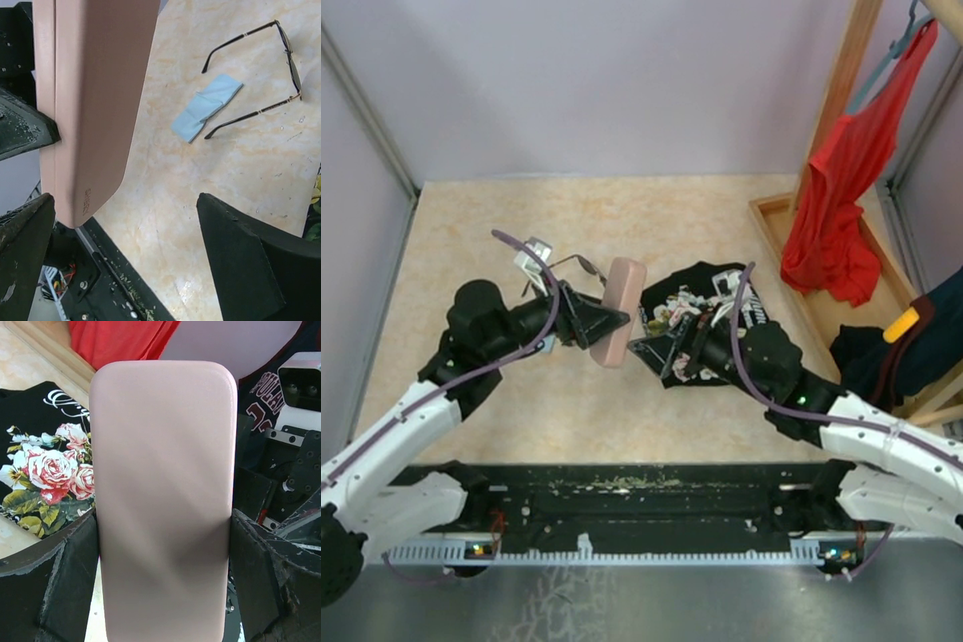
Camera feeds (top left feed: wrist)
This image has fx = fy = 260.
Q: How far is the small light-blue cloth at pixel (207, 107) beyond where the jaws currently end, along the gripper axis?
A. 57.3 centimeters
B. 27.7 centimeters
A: B
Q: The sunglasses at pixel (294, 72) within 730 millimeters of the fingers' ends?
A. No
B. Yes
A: B
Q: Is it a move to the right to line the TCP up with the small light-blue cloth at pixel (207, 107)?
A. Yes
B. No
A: A
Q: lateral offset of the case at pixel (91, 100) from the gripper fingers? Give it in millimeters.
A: 18 millimeters left
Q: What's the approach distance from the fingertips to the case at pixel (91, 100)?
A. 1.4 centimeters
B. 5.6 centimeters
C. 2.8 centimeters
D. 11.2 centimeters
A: C
